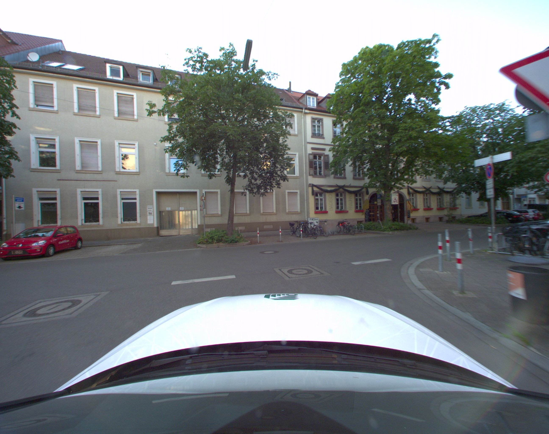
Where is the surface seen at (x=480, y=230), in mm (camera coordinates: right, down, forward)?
(14982, 1100, 15253)

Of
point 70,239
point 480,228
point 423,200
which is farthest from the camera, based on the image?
point 423,200

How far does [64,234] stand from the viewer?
425 inches

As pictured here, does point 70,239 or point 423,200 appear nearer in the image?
point 70,239

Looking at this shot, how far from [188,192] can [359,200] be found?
17798mm

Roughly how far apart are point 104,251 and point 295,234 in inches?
482

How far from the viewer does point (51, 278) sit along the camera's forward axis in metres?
5.72

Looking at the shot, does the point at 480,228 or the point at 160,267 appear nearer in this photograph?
the point at 160,267

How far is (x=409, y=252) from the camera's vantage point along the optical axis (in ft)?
26.1

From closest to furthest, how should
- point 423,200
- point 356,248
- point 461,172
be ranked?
point 356,248
point 461,172
point 423,200

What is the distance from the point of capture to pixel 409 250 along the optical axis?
825 cm

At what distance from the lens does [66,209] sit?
48.1 ft

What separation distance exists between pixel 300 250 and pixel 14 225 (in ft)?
53.6

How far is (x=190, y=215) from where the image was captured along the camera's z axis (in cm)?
1771

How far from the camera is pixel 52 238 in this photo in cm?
1016

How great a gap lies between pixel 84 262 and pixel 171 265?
436cm

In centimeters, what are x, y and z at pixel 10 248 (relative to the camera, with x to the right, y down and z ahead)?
(-1197, 143, 917)

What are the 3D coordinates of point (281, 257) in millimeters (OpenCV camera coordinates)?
(119, 1525, 7653)

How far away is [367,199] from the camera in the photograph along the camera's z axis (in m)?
22.8

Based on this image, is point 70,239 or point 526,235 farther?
point 70,239

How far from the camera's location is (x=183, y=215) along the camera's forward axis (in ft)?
57.8

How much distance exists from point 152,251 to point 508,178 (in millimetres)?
29865

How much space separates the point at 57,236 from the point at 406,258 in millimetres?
15950
